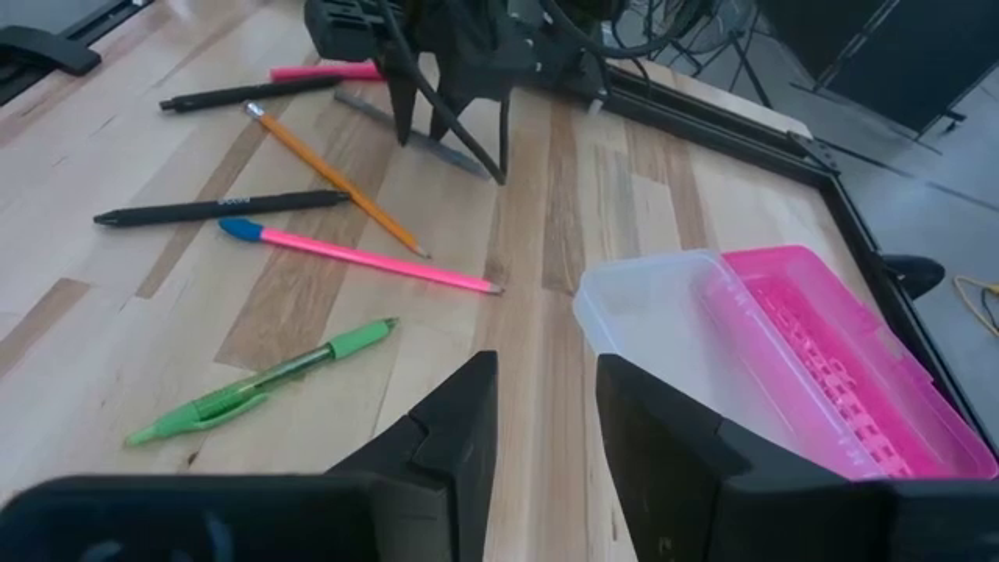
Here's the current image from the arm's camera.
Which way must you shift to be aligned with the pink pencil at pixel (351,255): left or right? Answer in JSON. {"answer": "left"}
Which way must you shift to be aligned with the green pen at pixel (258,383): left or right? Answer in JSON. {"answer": "left"}
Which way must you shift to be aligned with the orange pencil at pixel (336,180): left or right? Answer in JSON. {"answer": "left"}
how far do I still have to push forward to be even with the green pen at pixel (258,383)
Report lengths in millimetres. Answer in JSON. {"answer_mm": 126}
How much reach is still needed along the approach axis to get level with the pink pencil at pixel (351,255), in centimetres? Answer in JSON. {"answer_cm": 21.5}
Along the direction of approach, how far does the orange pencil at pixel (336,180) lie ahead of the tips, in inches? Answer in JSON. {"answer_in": 10.6}
